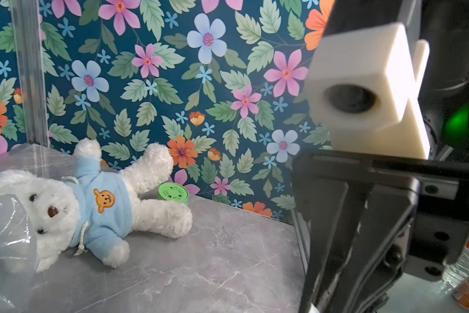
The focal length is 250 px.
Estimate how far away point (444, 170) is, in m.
0.125
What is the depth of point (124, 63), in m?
0.569
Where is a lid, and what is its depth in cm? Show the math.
Position in the image: (171, 191)
Edge pixels: (158, 190), (188, 194)
Apparent size = sqrt((188 - 158)**2 + (194 - 190)**2) = 30 px
True size ~ 6.6 cm
Depth = focal length * true size / apparent size = 250 * 6.6 / 30 = 55.0 cm
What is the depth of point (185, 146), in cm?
67.2
